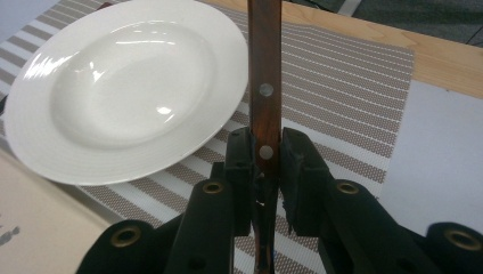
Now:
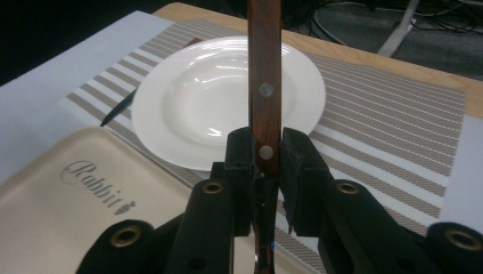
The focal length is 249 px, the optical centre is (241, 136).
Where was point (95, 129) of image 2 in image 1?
out of view
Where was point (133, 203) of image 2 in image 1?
[17, 230]
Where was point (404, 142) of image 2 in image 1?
[345, 119]
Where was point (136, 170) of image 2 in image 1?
[23, 185]
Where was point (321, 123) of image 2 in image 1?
hidden
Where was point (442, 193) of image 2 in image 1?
[382, 179]
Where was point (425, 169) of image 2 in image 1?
[365, 151]
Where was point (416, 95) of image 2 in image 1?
[362, 59]
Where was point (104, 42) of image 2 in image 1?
out of view
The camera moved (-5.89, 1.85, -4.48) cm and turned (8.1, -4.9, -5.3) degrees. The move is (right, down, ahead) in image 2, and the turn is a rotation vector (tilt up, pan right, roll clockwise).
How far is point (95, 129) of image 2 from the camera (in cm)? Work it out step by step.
In image 1: out of view, so can't triangulate
Depth ≈ 29.2 cm
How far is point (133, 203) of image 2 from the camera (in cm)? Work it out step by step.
In image 1: (17, 230)
Lens distortion: small
Without the rotation = (17, 230) rotated by (-8.1, 4.9, 5.3) degrees = (33, 244)
Parallax in x = 33 - 133 = -100 px
Pixels from centre = 33 - 241 = -208 px
Depth = (focal length × move right - pixels from centre × move ahead) / parallax = (249 × (-5.89) - (-208) × (-4.48)) / (-100) = (-1466.61 - 931.84) / (-100) = -2398.45 / (-100) = 24.0 cm
